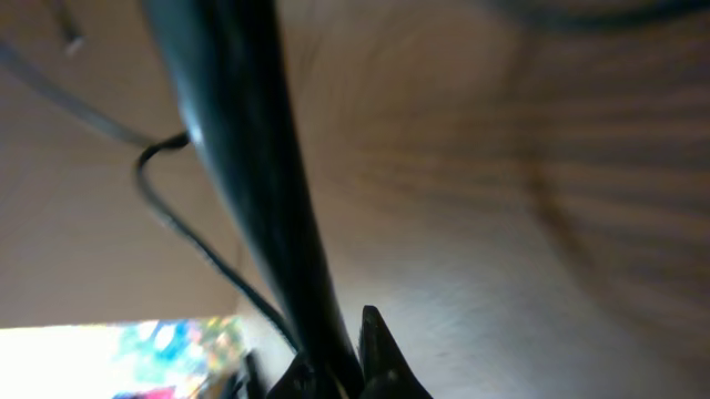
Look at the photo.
<question>Along the camera's optical axis, how much farther is point 367,182 than point 676,208? Roughly is fine. Spell it out.</question>
<answer>fifteen centimetres</answer>
<question>Along the camera's optical axis, how much farther is point 306,23 than point 498,84? Roughly is fine. Spell it out.</question>
<answer>twenty-seven centimetres</answer>
<question>Along the camera's optical axis, how much farther is point 156,153 than point 472,318? Roughly is fine. Spell it out.</question>
<answer>seventy-four centimetres</answer>
<question>Point 643,370 is how far from the camera? Roughly is fine. Spell it out.</question>
<answer>nine centimetres</answer>
<question>What is the Euclidean distance between point 306,23 and point 643,370? Roughly is fine. Spell it out.</question>
<answer>forty-one centimetres</answer>
<question>how far between point 156,153 and point 472,318
Roughly is fine. Spell it out.</question>
<answer>ninety-three centimetres</answer>
